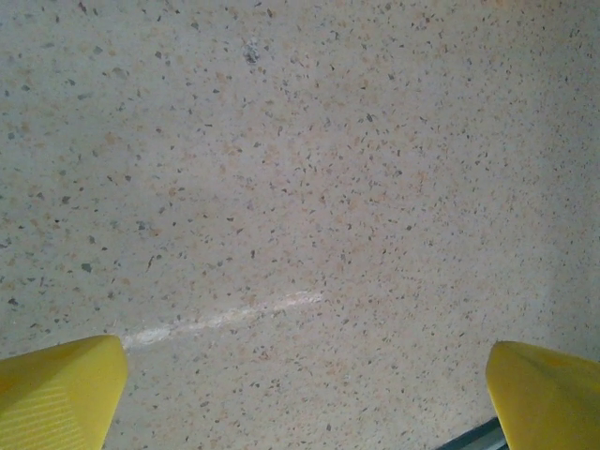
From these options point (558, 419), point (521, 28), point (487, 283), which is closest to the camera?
point (558, 419)

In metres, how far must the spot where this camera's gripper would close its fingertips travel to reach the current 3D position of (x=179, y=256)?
0.095

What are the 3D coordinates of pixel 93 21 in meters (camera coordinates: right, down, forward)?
(-0.077, -0.076, 0.134)

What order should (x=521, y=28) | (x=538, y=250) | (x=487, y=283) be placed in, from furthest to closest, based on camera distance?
1. (x=538, y=250)
2. (x=487, y=283)
3. (x=521, y=28)

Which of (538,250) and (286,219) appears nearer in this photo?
(286,219)

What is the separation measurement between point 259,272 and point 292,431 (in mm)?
107

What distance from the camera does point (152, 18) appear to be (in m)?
0.143

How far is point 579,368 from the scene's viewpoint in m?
0.074

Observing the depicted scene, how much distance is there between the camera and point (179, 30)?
5.84 inches

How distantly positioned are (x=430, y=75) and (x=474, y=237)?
0.120 m

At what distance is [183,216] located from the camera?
0.539 ft

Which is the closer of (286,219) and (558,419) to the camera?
(558,419)

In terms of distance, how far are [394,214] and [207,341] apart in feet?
0.423

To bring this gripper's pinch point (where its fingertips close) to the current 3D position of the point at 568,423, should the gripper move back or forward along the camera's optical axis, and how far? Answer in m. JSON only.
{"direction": "back", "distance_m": 0.027}

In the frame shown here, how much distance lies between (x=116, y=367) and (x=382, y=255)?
166 mm

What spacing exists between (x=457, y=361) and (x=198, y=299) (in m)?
0.215

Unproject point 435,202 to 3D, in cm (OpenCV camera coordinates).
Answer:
(8.8, -1.5, 23.7)

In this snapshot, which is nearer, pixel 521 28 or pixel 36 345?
pixel 36 345

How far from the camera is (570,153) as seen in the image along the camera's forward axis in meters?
0.299

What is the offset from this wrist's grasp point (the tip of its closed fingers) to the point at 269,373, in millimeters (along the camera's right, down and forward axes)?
(-18, 49, 110)

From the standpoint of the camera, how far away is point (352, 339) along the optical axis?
8.94 inches

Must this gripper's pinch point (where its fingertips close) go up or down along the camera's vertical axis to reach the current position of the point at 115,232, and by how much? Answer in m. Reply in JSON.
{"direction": "up", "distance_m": 0.031}

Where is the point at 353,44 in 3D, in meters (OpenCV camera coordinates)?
(0.028, -0.093, 0.187)

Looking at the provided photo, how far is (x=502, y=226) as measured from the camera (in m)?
0.276

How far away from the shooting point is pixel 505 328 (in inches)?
12.08

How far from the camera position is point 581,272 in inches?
13.79

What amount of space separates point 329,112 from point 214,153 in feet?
0.210
